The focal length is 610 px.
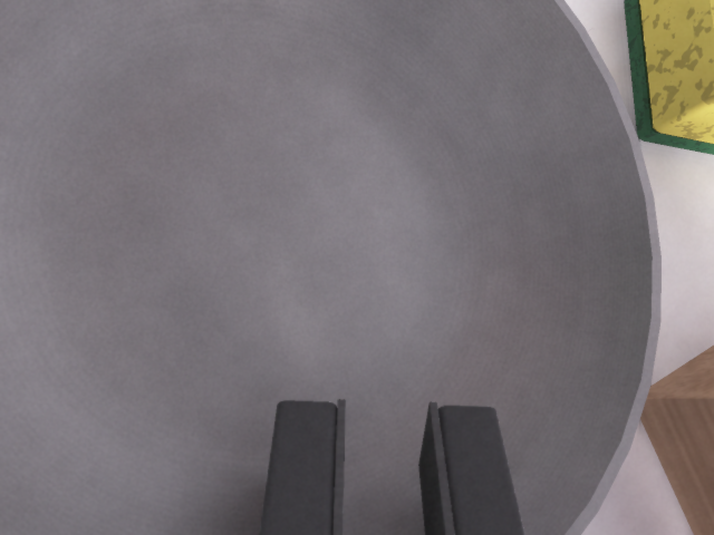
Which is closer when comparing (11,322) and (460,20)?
(11,322)

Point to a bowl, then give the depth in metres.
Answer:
[311, 254], 0.152 metres

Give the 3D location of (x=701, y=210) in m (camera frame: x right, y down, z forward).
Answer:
(0.119, -0.020, 0.209)

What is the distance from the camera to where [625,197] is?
0.517ft

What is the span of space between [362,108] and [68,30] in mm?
73

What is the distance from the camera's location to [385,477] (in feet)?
0.461

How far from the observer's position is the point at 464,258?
166mm

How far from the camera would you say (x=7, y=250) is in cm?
12.6

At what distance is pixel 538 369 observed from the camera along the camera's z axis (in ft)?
0.502

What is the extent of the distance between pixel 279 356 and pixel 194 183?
0.152 feet

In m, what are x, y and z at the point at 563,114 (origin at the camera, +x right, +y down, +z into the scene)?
(0.056, -0.042, 0.164)

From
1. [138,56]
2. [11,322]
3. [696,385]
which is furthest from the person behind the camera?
[696,385]

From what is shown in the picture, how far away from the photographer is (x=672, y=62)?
19.3 cm

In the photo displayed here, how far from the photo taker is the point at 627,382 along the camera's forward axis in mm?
144

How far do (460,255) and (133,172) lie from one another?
87 mm

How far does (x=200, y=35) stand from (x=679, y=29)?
147 mm

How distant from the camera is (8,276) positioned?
125mm

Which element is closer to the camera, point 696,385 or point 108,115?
point 108,115
